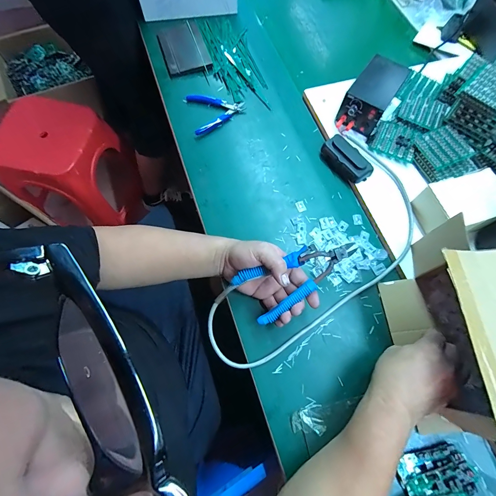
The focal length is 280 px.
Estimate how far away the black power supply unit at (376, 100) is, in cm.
57.2
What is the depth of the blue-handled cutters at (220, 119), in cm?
61.2
